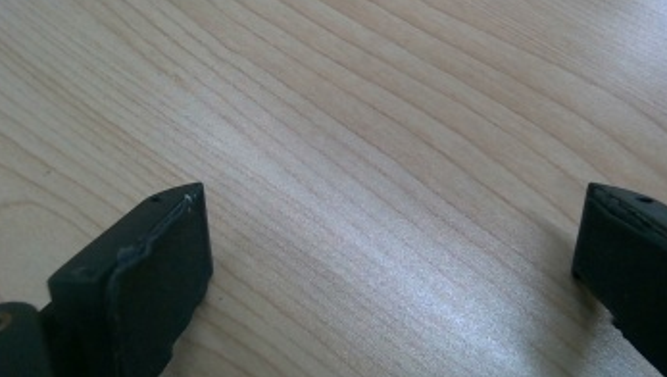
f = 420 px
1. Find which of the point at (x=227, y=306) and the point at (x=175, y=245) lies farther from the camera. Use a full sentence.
From the camera's viewpoint, the farther of the point at (x=227, y=306) and the point at (x=175, y=245) is the point at (x=227, y=306).
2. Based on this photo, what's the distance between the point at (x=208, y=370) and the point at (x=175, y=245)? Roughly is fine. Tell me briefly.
Straight-line distance, the point at (x=208, y=370) to the point at (x=175, y=245): 36mm.
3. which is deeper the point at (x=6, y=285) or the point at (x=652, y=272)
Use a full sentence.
As for the point at (x=6, y=285) and the point at (x=652, y=272), the farther away is the point at (x=6, y=285).
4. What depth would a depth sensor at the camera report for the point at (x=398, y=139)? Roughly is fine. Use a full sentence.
The point at (x=398, y=139) has a depth from the camera of 116mm.
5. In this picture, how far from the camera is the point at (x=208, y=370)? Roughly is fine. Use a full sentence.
Looking through the camera, the point at (x=208, y=370) is about 93mm away.
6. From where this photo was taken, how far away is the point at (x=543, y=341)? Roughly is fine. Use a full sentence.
Measured from the camera, the point at (x=543, y=341) is 91mm away.
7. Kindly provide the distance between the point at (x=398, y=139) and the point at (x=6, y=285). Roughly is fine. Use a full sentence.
A straight line from the point at (x=398, y=139) to the point at (x=6, y=285) would be 104mm long.
